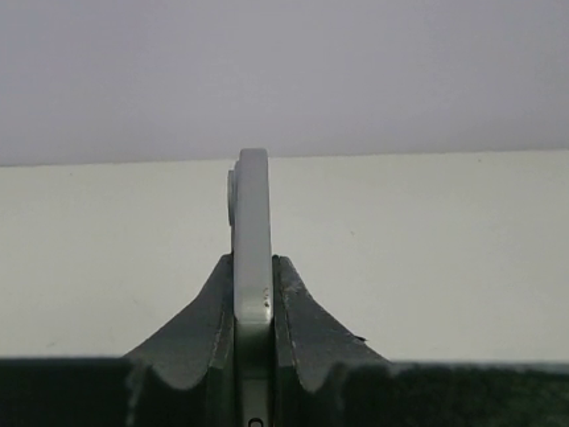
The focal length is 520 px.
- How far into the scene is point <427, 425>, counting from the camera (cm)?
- It's about 3.2 cm away.
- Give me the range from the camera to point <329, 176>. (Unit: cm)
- It's about 56.3 cm away.
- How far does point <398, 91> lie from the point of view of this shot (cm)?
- Maybe 53.8 cm.
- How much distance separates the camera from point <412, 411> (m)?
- Estimated at 0.032 m.
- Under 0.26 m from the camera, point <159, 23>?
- No.
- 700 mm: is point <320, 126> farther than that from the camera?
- No.
